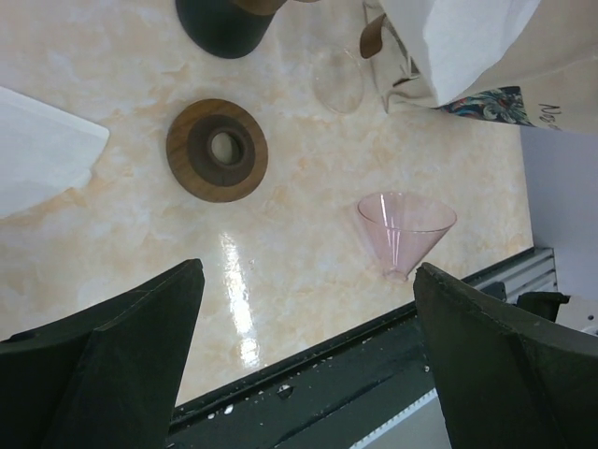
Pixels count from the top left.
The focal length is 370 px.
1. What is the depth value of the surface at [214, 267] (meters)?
Around 0.357 m.
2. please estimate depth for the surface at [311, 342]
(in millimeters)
Around 420 mm.
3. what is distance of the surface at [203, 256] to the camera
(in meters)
Around 0.352 m.
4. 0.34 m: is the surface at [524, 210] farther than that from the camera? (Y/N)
Y.
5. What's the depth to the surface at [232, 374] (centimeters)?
Around 36.5 cm.
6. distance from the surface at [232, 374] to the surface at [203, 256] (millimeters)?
Around 123 mm.
